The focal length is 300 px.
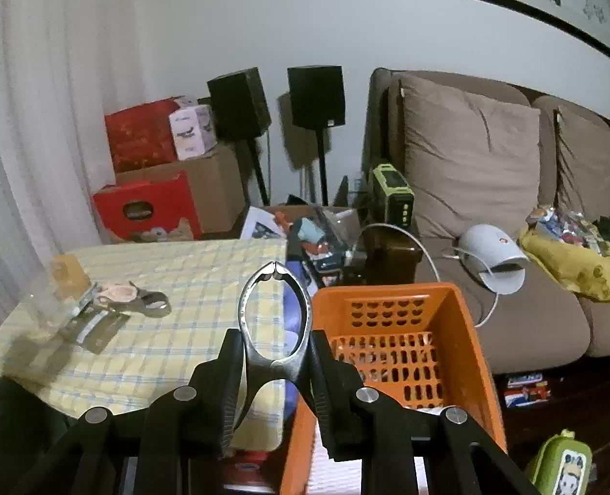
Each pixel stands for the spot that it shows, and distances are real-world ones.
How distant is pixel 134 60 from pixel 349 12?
0.858 metres

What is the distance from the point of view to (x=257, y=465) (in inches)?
12.87

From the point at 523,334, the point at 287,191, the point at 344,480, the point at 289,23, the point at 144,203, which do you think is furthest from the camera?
the point at 287,191

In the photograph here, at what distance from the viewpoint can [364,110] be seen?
109.4cm

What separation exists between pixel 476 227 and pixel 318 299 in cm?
55.4

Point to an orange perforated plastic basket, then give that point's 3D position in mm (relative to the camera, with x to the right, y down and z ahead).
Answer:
(399, 307), at (156, 97, 468)

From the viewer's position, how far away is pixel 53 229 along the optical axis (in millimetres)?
577

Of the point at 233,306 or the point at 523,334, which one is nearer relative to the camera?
the point at 233,306

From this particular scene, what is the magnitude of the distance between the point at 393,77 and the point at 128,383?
3.664ft

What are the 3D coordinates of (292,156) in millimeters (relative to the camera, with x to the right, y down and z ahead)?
(-48, -384, 1219)

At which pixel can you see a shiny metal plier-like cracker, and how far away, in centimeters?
(275, 312), 39.9 centimeters

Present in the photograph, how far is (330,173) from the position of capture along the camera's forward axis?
4.095 feet

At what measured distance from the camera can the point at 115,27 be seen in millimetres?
709

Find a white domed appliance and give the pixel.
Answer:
[493,251]

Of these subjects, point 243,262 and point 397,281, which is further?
point 397,281

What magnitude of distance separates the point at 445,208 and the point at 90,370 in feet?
3.030

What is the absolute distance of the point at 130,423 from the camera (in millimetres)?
61

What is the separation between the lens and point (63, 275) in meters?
0.405

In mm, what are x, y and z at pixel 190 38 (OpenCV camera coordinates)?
(-430, -850, 920)

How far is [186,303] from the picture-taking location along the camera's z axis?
42.2 cm
